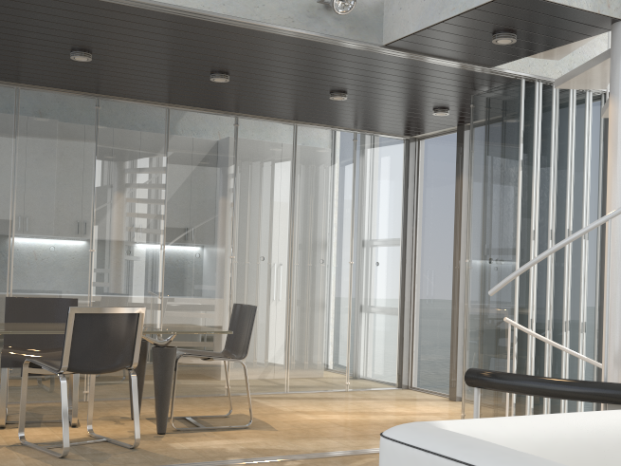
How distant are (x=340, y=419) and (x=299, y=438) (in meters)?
0.94

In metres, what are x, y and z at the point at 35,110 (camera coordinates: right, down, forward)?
(-2.35, -1.04, 7.24)

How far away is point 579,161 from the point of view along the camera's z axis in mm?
6591

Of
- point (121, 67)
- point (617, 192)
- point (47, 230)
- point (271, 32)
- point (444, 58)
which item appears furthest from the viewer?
point (47, 230)

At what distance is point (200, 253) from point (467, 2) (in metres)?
3.90

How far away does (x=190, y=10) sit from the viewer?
498 cm

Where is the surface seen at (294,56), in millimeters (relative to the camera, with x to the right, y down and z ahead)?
(-113, -1237, 5958)

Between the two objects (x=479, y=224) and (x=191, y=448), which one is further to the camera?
(x=479, y=224)

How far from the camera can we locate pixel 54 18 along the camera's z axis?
526cm

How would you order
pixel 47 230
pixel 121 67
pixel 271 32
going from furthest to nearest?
pixel 47 230, pixel 121 67, pixel 271 32

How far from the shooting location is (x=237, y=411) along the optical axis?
23.2 ft

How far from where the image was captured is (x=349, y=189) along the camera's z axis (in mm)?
8667

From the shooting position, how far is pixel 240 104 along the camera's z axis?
767 cm

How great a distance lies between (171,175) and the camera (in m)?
7.81

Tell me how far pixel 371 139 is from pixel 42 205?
3.43 m

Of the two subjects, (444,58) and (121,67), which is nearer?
(444,58)

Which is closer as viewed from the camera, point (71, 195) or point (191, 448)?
point (191, 448)

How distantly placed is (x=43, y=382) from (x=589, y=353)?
4.54 metres

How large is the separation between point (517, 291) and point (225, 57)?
2.72 m

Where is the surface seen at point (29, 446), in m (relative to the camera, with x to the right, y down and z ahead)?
(-1.80, 1.37, 5.34)

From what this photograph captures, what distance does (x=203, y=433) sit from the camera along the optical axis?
6.02m

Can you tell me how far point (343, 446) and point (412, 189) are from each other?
13.0 ft

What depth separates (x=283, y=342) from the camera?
8.29 m
